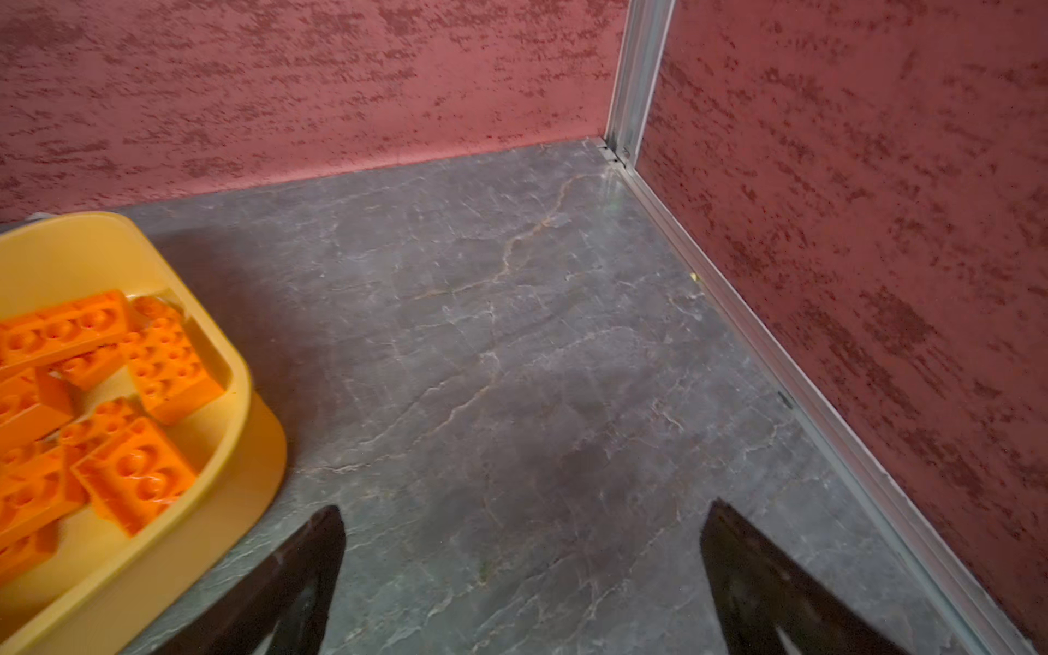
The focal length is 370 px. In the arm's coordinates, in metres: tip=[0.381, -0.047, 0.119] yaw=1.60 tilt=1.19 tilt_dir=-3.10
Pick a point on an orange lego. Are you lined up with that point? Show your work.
Orange lego: pixel (136, 474)
Where the gripper would land if lowered vertically: (520, 590)
Gap right in the image ≈ -0.192 m
Gap up in the image ≈ 0.045 m
Image right, in the arm's axes = (cos(yaw), sin(yaw)) = (cos(1.60), sin(1.60)) = (-0.029, 1.000)
Image up, in the arm's axes = (-sin(yaw), cos(yaw)) = (-1.000, -0.029)
Move = gap right × image right + gap up × image up = -0.192 × (-0.029, 1.000) + 0.045 × (-1.000, -0.029) = (-0.039, -0.193) m
New position = tip + move = (0.381, -0.047) + (-0.039, -0.193) = (0.342, -0.240) m
Distance to move = √((-0.039)² + (-0.193)²) = 0.197 m
Lined up (within 0.02 m)? 0.197 ≥ 0.02, so no
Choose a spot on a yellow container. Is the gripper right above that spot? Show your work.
Yellow container: pixel (85, 601)
Where the gripper would land if lowered vertically: (520, 590)
Gap right in the image ≈ -0.140 m
Gap up in the image ≈ -0.009 m
Image right, in the arm's axes = (cos(yaw), sin(yaw)) = (cos(1.60), sin(1.60)) = (-0.029, 1.000)
Image up, in the arm's axes = (-sin(yaw), cos(yaw)) = (-1.000, -0.029)
Move = gap right × image right + gap up × image up = -0.140 × (-0.029, 1.000) + (-0.009) × (-1.000, -0.029) = (0.013, -0.140) m
New position = tip + move = (0.381, -0.047) + (0.013, -0.140) = (0.394, -0.187) m
Distance to move = √(0.013² + (-0.140)²) = 0.141 m
Lined up (within 0.02 m)? 0.141 ≥ 0.02, so no
